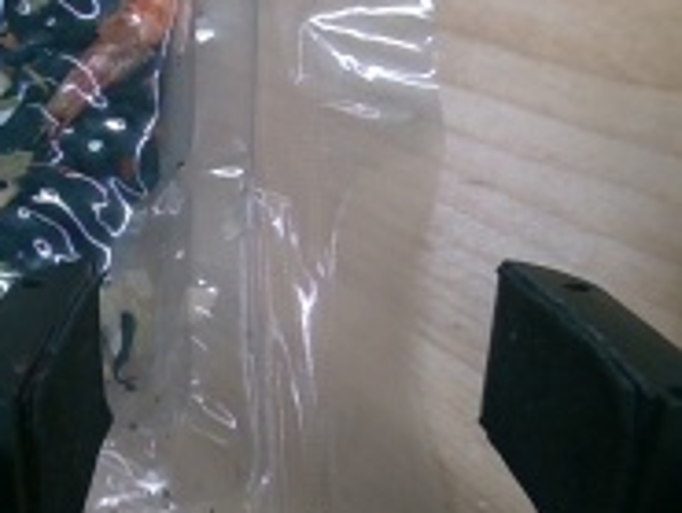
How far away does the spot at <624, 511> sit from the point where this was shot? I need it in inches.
3.1 inches
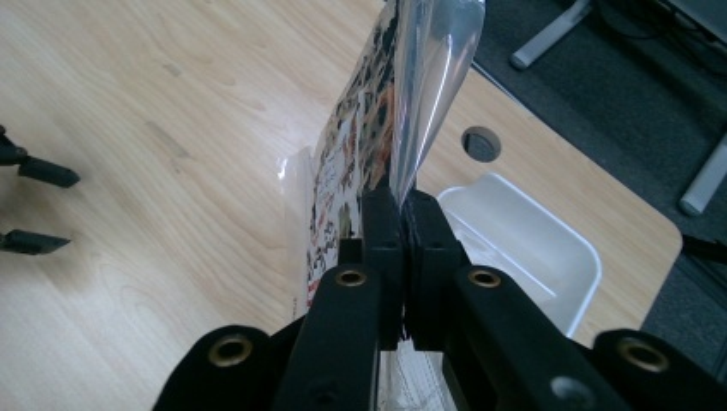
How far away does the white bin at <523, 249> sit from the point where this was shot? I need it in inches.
13.6 inches
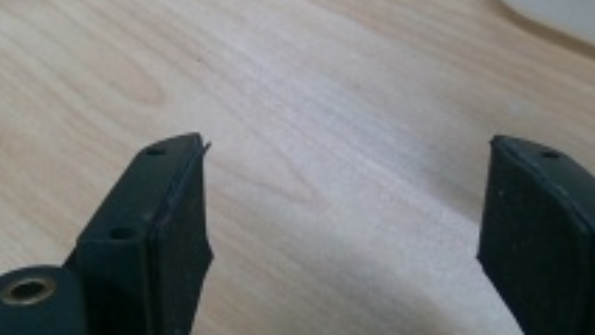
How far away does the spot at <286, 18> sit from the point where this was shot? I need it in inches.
6.6 inches
